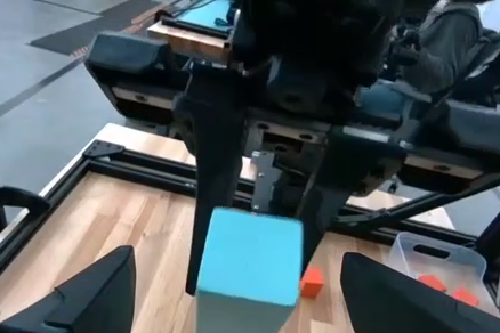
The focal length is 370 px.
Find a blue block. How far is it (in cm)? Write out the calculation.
Pixel: (247, 277)
Opposite edges: (199, 275), (299, 291)
Size in the image = √((299 - 199)² + (291 - 275)²) = 101 px
True size ≈ 2.9 cm
Distance from the camera = focal length · true size / size in the image = 370 · 2.9 / 101 = 10.6 cm
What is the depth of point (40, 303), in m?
0.07
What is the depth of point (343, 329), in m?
0.51
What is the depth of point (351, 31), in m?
0.14
